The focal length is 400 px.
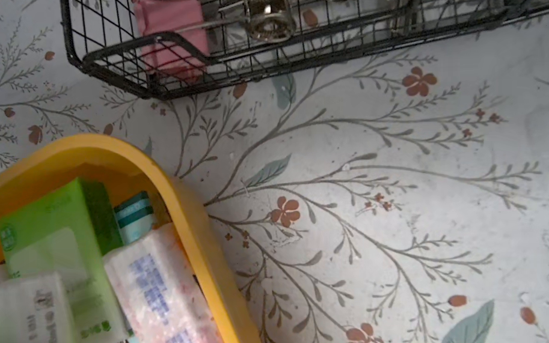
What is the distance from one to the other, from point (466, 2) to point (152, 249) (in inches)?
7.41

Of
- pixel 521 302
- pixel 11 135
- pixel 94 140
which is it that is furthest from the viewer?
pixel 11 135

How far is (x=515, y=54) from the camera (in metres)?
0.21

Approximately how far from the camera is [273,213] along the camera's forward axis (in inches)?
9.01

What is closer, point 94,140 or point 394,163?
point 94,140

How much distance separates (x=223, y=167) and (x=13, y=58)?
0.16m

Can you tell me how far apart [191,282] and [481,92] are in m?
0.17

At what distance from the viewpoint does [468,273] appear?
0.681ft

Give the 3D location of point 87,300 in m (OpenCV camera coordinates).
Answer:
(-0.087, 0.056, 0.177)

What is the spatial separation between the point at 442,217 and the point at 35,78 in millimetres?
263

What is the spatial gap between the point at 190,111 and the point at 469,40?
0.15m

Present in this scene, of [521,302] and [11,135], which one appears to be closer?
[521,302]

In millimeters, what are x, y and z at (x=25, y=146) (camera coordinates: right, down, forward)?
(-167, -15, 264)

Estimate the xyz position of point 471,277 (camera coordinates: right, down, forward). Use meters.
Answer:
(0.099, 0.051, 0.207)

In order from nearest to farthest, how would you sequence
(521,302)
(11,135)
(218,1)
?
(521,302), (218,1), (11,135)

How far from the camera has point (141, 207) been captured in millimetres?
212

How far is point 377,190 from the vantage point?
219mm

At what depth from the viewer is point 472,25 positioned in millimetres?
207

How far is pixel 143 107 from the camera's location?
0.820ft

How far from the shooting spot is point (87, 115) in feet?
0.84

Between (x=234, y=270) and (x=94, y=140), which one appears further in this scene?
(x=234, y=270)

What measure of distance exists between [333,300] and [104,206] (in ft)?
0.42

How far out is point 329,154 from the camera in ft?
0.74
